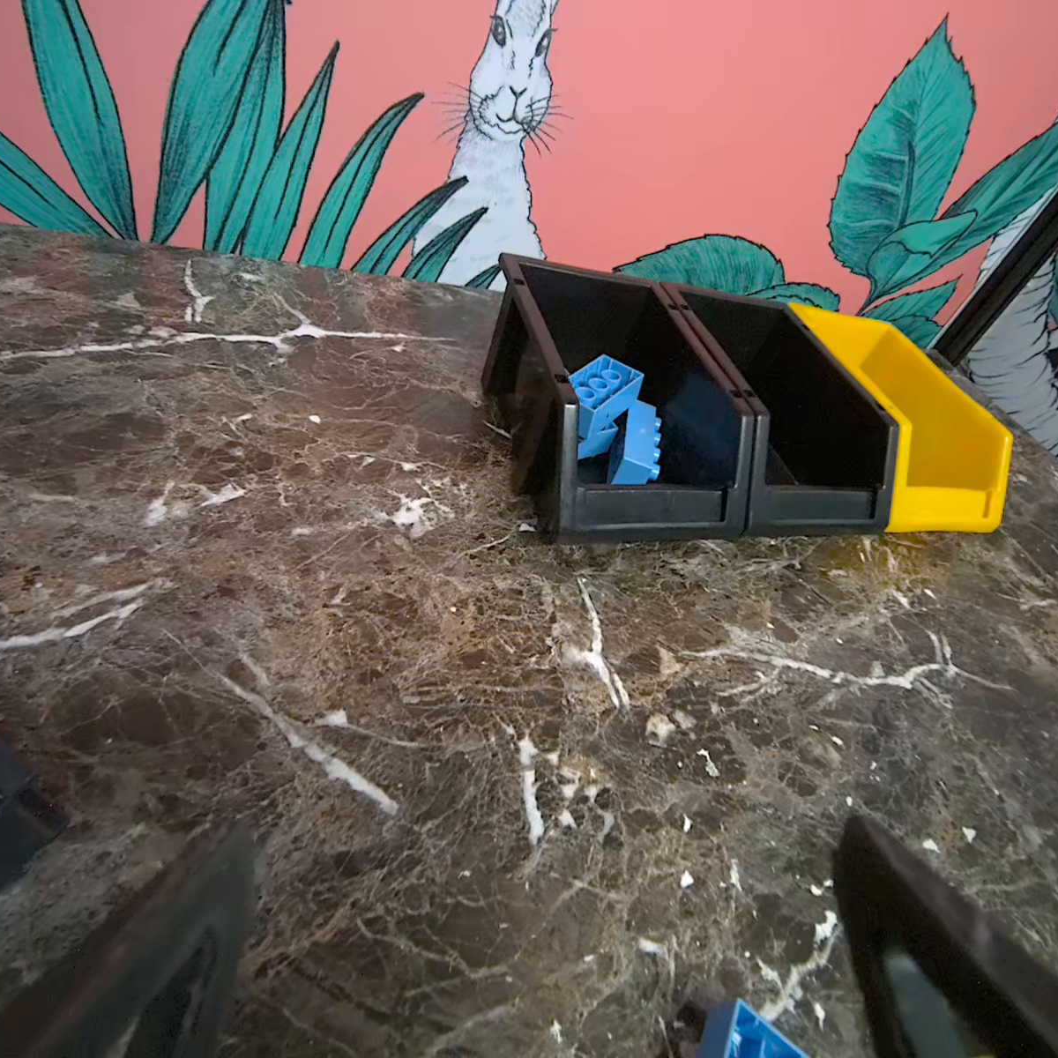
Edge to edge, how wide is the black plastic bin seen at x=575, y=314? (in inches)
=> Roughly 7.0 in.
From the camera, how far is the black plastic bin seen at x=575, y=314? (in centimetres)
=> 41.1 cm.
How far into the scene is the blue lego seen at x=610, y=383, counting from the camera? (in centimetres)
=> Looks like 37.3 cm.
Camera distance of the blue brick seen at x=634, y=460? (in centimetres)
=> Its depth is about 35.2 cm.
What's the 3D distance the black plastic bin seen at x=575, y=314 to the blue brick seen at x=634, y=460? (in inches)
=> Close to 4.7 in.
